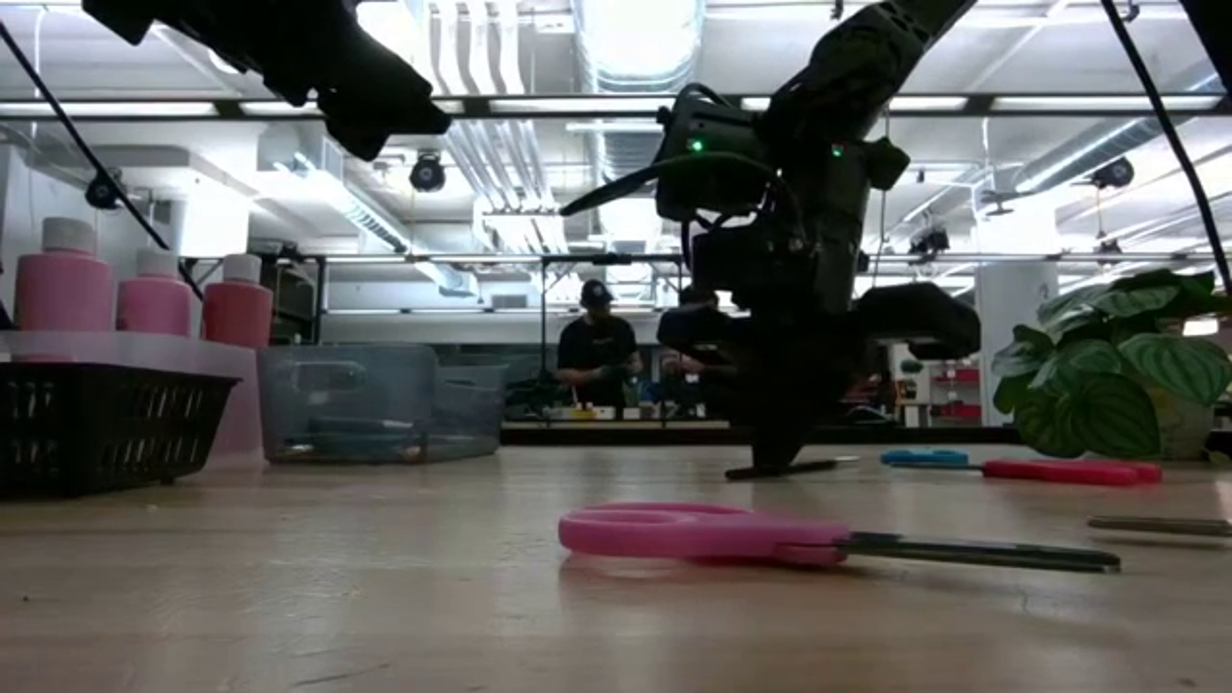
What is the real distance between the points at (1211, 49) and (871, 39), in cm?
22.8
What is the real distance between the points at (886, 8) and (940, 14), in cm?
3.3
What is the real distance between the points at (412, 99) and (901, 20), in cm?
30.5
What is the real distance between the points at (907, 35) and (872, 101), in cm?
5.1
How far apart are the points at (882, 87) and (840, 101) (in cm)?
2.5
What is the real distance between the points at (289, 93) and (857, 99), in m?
0.345
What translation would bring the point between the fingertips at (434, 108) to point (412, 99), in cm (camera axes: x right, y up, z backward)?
-0.6, -0.2, 1.9
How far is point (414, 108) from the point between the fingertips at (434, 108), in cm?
2.7
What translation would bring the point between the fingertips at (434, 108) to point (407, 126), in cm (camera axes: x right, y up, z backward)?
-2.2, -0.3, -1.8
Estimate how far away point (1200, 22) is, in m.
0.405
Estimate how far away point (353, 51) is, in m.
0.334
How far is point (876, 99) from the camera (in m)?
0.381
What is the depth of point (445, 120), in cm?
37.6
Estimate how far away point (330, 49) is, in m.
0.335
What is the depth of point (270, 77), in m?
0.367
